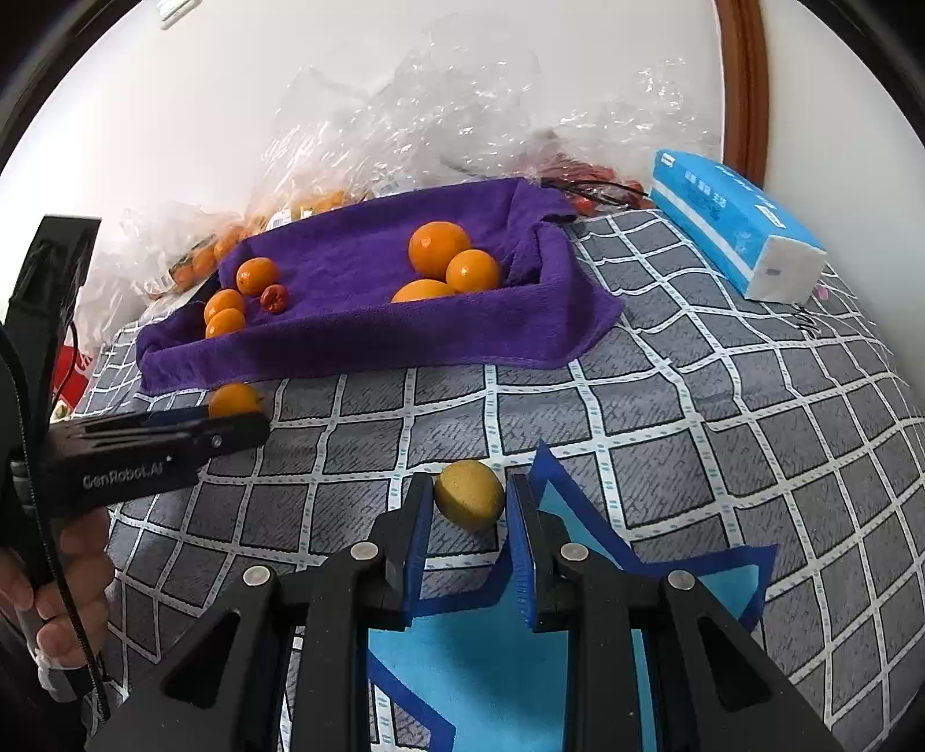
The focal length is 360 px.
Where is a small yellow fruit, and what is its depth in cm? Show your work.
Position in the image: (469, 495)
Endpoints: (453, 524), (486, 466)
Size in the image = √((486 − 453)² + (524 − 466)²) = 67 px
Physical size ≈ 2.2 cm
Distance from the camera = focal length × physical size / size in the image = 360 × 2.2 / 67 = 11.8 cm
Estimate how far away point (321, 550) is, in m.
0.13
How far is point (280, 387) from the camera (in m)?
0.20
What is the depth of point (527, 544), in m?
0.08
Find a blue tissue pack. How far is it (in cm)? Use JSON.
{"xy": [733, 231], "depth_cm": 17.3}
